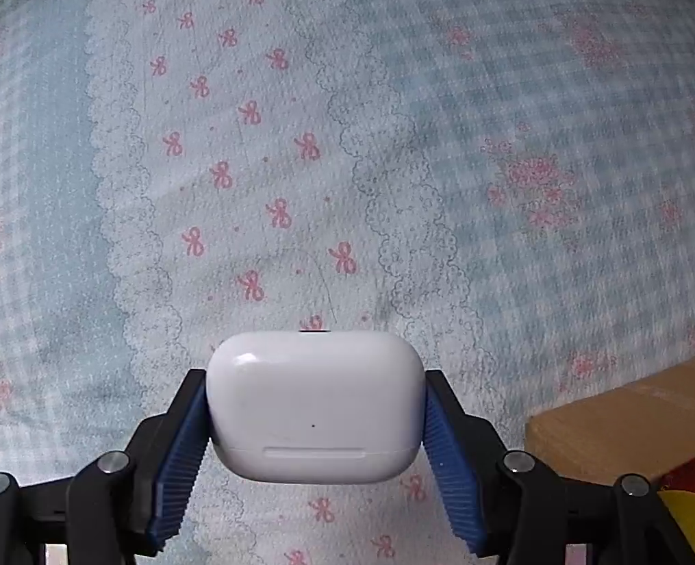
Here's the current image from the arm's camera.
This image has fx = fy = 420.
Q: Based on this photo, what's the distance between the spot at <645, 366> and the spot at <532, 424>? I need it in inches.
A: 3.2 inches.
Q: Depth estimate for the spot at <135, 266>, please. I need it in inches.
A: 8.6 inches.
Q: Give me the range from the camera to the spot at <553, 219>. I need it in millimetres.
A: 206 millimetres.
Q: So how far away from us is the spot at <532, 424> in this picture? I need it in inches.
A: 7.7 inches.
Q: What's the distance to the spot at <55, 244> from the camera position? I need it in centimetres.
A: 22.0 centimetres.
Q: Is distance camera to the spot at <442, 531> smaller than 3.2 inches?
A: Nope.
